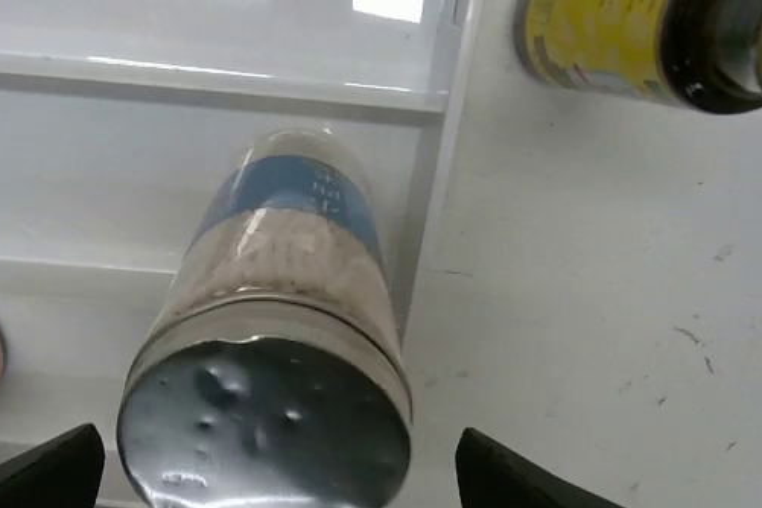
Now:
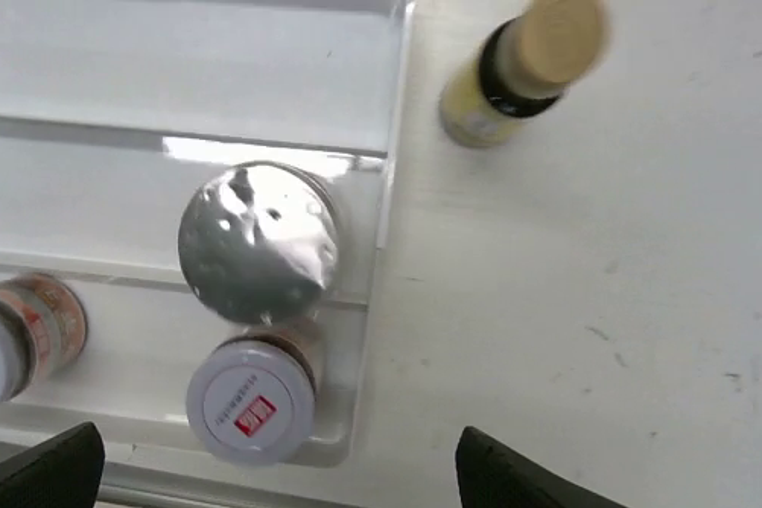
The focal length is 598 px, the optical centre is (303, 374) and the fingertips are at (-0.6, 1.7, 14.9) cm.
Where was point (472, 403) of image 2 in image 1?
[515, 418]
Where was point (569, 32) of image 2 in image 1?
out of view
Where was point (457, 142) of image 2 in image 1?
[531, 75]
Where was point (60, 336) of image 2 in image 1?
out of view
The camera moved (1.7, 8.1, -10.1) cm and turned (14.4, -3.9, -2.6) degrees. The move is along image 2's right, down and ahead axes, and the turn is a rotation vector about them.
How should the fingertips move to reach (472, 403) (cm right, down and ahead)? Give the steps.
In image 1: (515, 418)
Lens distortion: small
Without the rotation = (515, 418) rotated by (-14.4, 3.9, 2.6) degrees = (570, 591)
Shift in y = 591 − 403 = 188 px
Pixels from centre = 591 − 374 = 217 px
Depth = (focal length × move down − pixels from centre × move ahead) ÷ shift = (598 × 8.1 − 217 × (-10.1)) ÷ 188 = (4843.8 − (-2191.7)) ÷ 188 = 7035.5 ÷ 188 = 37.4 cm
Right of the camera = (x − centre x) × depth ÷ focal length = (472 − 303) × 37.4 ÷ 598 = 10.6 cm
Down from the camera = (y − centre y) × depth ÷ focal length = (403 − 374) × 37.4 ÷ 598 = 1.8 cm
From the fingertips = (right, down, depth) − fingertips = (10.6, 1.8, 37.4) − (-0.6, 1.7, 14.9) = (11.2, 0.1, 22.5) cm
Between the fingers? no
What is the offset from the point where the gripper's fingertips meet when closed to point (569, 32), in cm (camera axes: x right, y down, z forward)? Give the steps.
In image 1: out of view, so can't triangulate
Estimated depth ≈ 18.1 cm
Right of the camera ≈ 8.2 cm
Down from the camera ≈ -10.5 cm
From the fingertips = (right, down, depth) − fingertips = (8.2, -10.5, 18.1) − (-0.6, 1.7, 14.9) = (8.8, -12.2, 3.2) cm
Between the fingers? no
